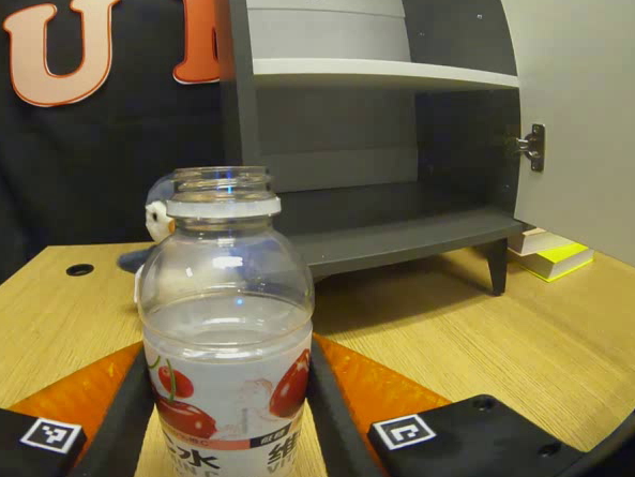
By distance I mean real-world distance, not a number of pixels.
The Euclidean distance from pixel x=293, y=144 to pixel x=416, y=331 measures 37 centimetres.
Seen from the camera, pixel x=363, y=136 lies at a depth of 57 centimetres.
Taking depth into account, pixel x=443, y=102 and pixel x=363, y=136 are 16 centimetres apart.
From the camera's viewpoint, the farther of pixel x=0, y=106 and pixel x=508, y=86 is pixel x=0, y=106.
